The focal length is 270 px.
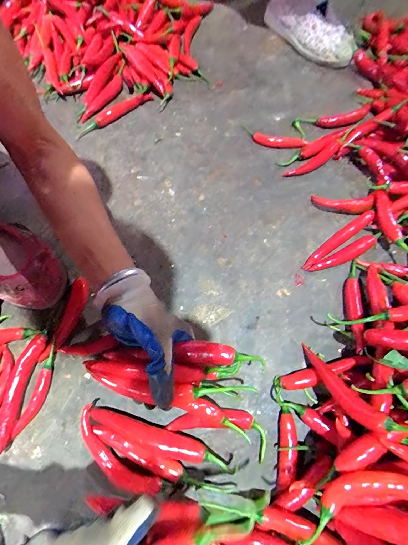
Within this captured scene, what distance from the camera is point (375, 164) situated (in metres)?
0.429

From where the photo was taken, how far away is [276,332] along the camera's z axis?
36.5cm

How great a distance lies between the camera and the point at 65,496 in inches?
11.77

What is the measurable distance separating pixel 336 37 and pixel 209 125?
30.4cm

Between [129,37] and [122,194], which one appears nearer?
[122,194]

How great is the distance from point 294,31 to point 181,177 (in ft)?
1.395

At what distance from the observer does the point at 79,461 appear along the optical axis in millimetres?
314

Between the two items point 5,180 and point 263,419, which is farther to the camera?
point 5,180

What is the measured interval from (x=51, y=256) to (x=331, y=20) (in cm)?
68.3

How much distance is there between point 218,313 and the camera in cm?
37.5

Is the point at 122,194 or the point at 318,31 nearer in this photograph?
the point at 122,194

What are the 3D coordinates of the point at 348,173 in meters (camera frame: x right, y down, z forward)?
(0.240, -0.165, 0.457)

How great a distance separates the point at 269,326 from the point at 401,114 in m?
0.389

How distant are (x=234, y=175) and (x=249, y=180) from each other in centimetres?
2.8

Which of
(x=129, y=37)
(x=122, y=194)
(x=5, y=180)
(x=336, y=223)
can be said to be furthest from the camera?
(x=129, y=37)

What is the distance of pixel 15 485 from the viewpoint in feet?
1.008

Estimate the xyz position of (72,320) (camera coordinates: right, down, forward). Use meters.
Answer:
(-0.179, 0.065, 0.373)

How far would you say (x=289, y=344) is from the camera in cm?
36.0

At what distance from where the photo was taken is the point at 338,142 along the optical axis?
1.488 feet

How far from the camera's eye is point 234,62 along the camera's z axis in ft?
1.938

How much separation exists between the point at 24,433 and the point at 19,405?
32mm

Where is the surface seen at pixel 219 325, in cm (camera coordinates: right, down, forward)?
(2.1, 7.1, 36.9)

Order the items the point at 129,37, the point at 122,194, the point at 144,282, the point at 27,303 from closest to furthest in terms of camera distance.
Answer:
the point at 144,282
the point at 27,303
the point at 122,194
the point at 129,37
